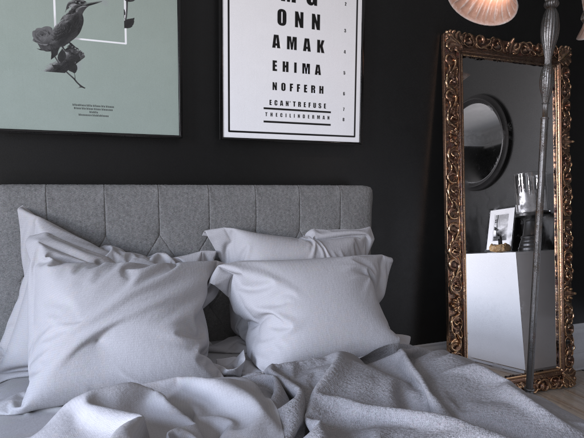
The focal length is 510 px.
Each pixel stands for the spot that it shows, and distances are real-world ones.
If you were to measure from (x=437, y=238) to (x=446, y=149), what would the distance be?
1.76 ft

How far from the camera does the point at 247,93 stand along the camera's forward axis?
8.21 feet

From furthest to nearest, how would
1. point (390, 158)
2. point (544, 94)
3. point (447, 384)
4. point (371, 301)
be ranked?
1. point (390, 158)
2. point (544, 94)
3. point (371, 301)
4. point (447, 384)

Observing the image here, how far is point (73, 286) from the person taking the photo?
177cm

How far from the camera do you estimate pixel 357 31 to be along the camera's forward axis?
8.83ft

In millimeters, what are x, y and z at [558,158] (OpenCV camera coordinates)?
(1701, -453, 3234)

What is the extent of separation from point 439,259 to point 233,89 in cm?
160

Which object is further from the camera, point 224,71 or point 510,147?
point 510,147

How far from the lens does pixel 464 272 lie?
9.69 feet

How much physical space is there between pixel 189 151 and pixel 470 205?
1.66m

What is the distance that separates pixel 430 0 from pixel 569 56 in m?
1.06

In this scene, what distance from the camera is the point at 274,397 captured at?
141cm

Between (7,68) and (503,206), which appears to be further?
(503,206)

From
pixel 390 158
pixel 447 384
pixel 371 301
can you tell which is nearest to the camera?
pixel 447 384

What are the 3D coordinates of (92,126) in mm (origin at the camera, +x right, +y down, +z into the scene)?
(-891, -457, 2261)

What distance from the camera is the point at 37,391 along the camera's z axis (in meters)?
1.58

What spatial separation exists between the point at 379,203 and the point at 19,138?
6.05 feet

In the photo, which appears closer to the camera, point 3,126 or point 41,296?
point 41,296

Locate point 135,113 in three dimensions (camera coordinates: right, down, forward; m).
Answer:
(-0.72, -0.53, 2.32)

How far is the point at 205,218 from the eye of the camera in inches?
93.1

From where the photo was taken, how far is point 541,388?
3.18 metres

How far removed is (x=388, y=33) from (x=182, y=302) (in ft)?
6.24

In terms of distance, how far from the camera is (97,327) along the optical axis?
1.68 metres
